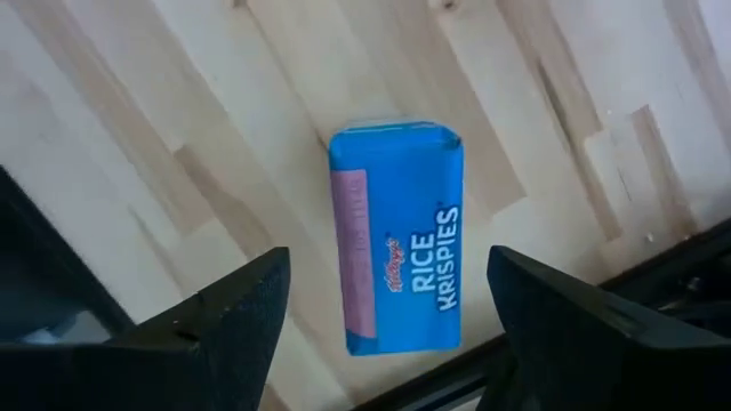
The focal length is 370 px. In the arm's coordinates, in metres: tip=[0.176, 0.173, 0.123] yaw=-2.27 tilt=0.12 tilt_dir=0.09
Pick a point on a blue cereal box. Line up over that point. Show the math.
Blue cereal box: at (396, 234)
Going straight down, the gripper lands at: (398, 261)
Offset right in the picture ≈ -0.001 m
Offset up in the picture ≈ 0.009 m
Picture right, in the arm's axes = (cos(yaw), sin(yaw)) = (cos(-2.27), sin(-2.27)) = (-0.644, -0.765)
Picture up, in the arm's axes = (-sin(yaw), cos(yaw)) = (0.765, -0.644)
Move = offset right × picture right + offset up × picture up = -0.001 × (-0.644, -0.765) + 0.009 × (0.765, -0.644) = (0.008, -0.005) m
New position = tip + move = (0.176, 0.173) + (0.008, -0.005) = (0.184, 0.168) m
Length of the move = √(0.008² + (-0.005)²) = 0.009 m
Lined up to begin with (within 0.02 m)? 0.009 < 0.02, so yes
